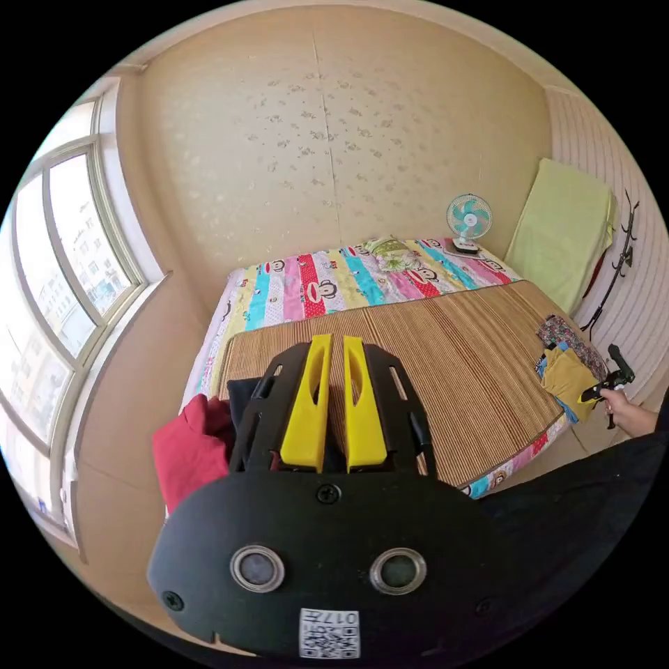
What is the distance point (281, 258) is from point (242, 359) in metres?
0.968

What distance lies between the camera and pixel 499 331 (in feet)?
2.446

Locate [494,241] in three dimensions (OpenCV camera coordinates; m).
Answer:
(1.615, -1.025, 1.465)

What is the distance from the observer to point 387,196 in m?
1.189

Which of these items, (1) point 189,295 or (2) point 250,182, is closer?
(2) point 250,182

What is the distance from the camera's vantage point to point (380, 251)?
1.275 metres

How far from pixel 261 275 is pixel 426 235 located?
4.534ft

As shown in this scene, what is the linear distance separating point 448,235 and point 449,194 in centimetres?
37.4

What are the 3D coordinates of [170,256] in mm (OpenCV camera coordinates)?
(-1328, -679, 1130)

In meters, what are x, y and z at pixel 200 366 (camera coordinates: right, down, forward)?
(-0.676, 0.126, 0.827)

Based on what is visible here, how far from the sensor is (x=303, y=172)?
1.016m

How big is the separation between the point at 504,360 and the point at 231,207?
1857mm

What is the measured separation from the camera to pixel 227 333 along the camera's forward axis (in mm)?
953

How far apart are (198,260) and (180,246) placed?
0.683ft

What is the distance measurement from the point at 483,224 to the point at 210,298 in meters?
2.373

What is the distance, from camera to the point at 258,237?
129.1 centimetres

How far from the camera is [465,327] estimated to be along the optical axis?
31.37 inches

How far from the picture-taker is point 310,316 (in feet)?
3.196

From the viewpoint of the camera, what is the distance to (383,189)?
1.150 meters

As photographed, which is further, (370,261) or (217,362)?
(370,261)
